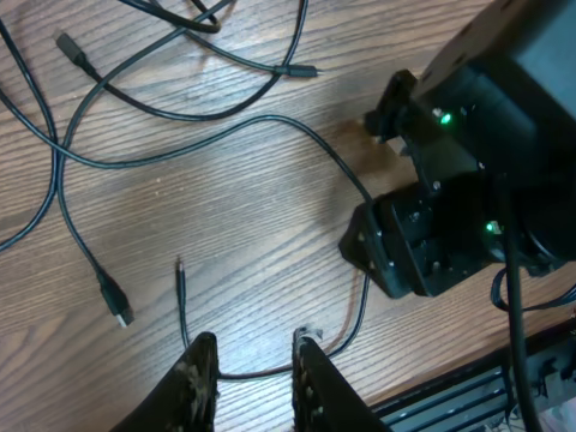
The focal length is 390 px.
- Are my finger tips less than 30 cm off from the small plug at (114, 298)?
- yes
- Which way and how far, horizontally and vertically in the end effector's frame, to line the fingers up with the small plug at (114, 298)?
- left 12.1 cm, then down 13.0 cm
